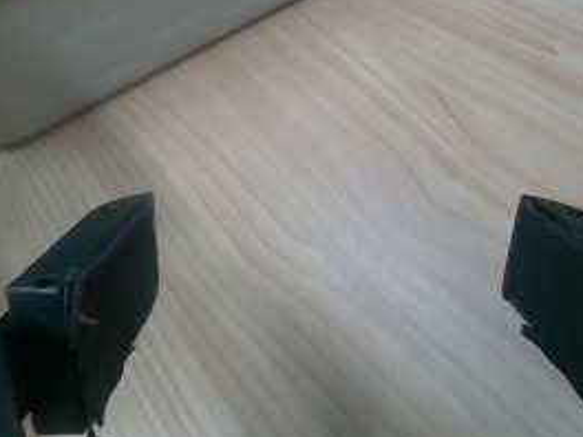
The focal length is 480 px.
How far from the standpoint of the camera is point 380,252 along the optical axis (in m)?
0.177

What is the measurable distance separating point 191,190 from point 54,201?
6.4 cm

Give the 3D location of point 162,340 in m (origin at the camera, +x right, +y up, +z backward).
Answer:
(-0.045, -0.043, -0.169)

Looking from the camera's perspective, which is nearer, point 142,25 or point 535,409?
point 535,409

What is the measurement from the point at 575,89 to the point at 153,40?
0.655 ft

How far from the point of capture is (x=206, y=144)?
221mm

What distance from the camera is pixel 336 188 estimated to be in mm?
197

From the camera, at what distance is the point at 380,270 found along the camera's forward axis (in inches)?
6.81

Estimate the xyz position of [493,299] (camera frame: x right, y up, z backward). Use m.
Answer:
(0.067, -0.027, -0.162)

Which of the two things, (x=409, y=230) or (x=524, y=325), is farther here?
(x=409, y=230)

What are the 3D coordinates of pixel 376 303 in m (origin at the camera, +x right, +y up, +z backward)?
(0.029, -0.029, -0.166)

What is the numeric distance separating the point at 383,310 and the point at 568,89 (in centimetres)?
13.5

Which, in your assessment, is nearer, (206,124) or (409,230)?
(409,230)

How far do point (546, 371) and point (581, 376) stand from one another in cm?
7.9

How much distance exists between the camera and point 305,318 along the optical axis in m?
0.167

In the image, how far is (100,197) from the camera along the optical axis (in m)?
0.211

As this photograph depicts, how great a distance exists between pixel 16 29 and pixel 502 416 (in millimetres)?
230

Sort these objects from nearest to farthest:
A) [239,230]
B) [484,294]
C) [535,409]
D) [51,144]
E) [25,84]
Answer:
[535,409] < [484,294] < [239,230] < [25,84] < [51,144]

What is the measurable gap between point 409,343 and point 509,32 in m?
0.172

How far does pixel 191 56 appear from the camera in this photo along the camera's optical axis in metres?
0.261

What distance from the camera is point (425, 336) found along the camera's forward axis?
0.157 m

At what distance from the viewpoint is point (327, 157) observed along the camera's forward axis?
0.677 feet

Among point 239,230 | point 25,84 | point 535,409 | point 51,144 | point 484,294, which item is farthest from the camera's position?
point 51,144
